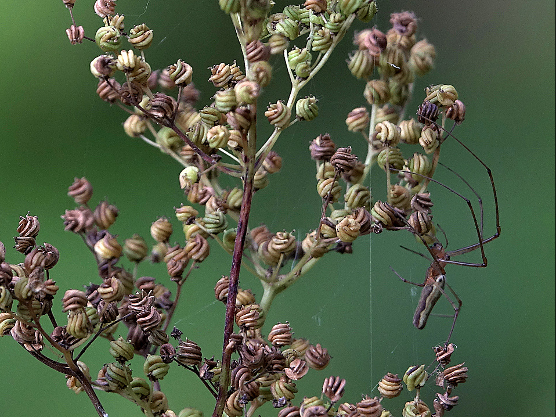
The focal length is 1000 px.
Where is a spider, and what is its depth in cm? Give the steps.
Pixel: (448, 256)
Opposite edges: (422, 327), (457, 122)
Span in the image = √((457 − 422)² + (327 − 122)²) = 208 px
Actual span ≈ 2.8 cm
Depth = focal length × actual span / span in the image = 1000 × 2.8 / 208 = 13.5 cm
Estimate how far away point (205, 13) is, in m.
0.20
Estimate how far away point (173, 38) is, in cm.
18.6
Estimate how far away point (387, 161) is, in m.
0.12
